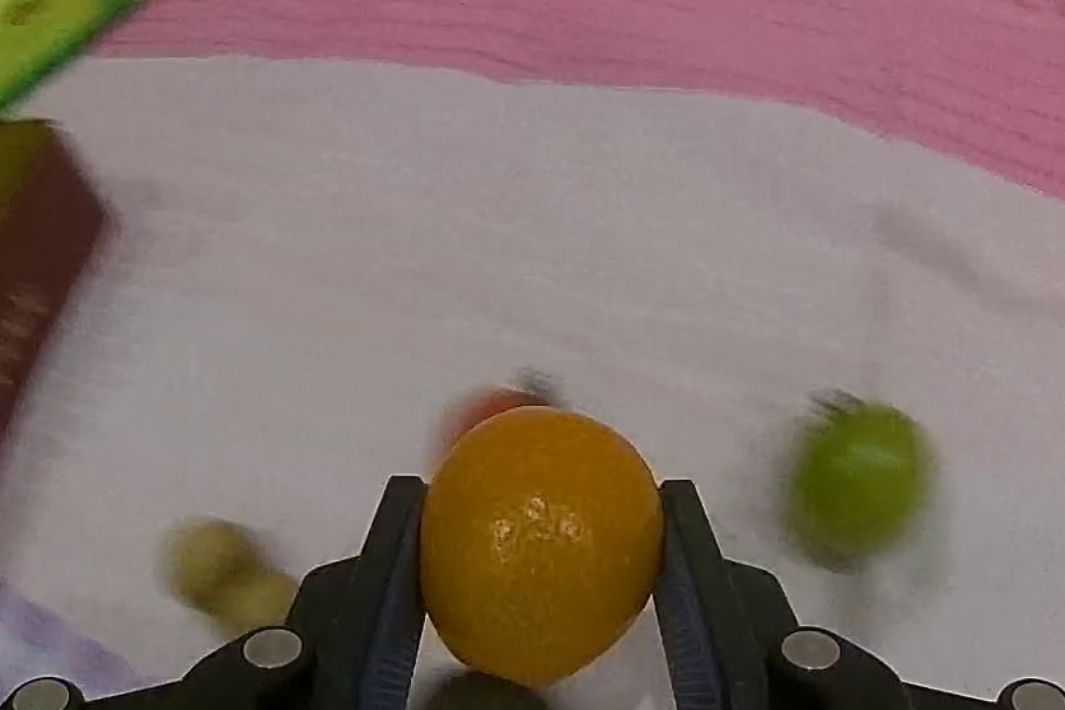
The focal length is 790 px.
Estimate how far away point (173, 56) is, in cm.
35.8
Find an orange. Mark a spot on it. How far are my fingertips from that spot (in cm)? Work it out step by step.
Where the fingertips would meet: pixel (542, 514), depth ≈ 12.9 cm
Orange: pixel (541, 543), depth ≈ 10.2 cm
Forward = object depth - fingertip depth = 10.2 - 12.9 = -2.7 cm
Right of the fingertips ≈ 0.0 cm
Down from the fingertips ≈ -0.4 cm
Total distance = sqrt(forward^2 + right^2 + down^2) = sqrt((-2.7)^2 + 0.0^2 + (-0.4)^2) = 2.7 cm
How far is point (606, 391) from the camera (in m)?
0.22
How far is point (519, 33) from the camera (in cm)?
33.0
